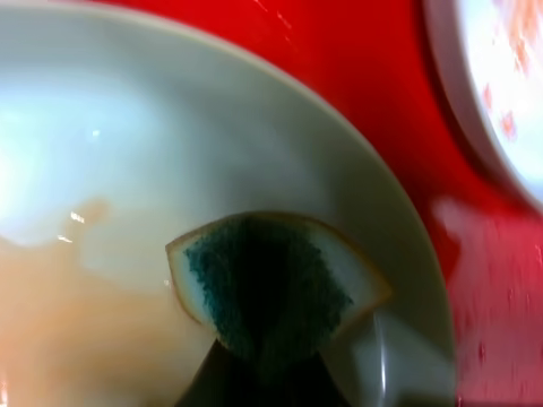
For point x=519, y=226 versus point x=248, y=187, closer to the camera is point x=248, y=187.
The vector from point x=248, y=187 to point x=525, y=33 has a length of 105mm.
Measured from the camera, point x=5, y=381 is 79mm away.
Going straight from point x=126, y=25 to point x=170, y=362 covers 78mm.
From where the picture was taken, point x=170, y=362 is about 88mm away.
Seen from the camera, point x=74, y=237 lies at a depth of 80mm.
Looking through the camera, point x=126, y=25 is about 79mm away.
